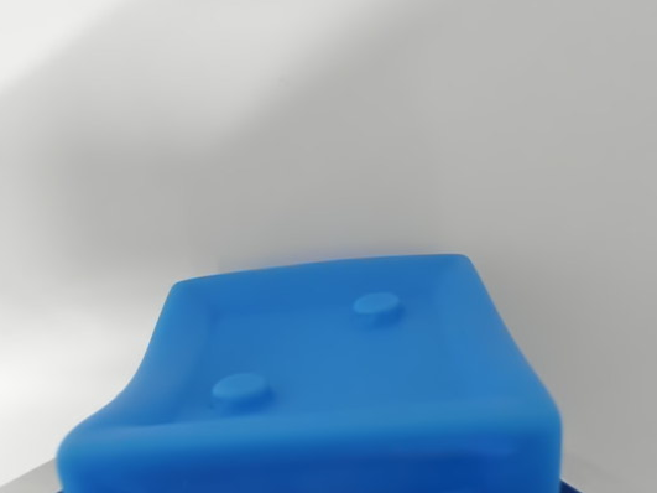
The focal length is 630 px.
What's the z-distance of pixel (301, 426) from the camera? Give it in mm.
Around 70 millimetres.
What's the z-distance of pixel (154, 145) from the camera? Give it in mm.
Around 114 millimetres.
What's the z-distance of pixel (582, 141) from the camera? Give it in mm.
Around 113 millimetres.
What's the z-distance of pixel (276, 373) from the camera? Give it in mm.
Around 83 millimetres.
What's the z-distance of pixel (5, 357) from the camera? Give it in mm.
Around 128 millimetres.
